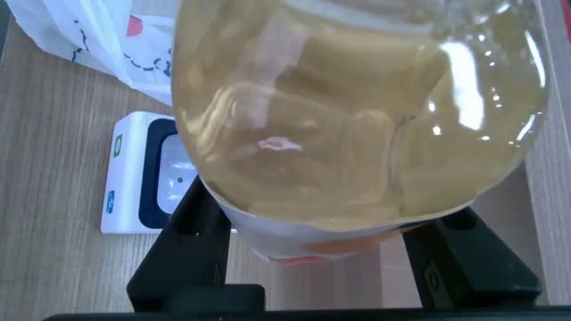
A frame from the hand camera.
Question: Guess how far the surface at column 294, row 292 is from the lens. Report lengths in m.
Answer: around 0.325 m

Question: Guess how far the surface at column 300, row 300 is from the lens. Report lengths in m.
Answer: around 0.322 m

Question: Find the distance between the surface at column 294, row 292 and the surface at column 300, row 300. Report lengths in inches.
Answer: around 0.4 in

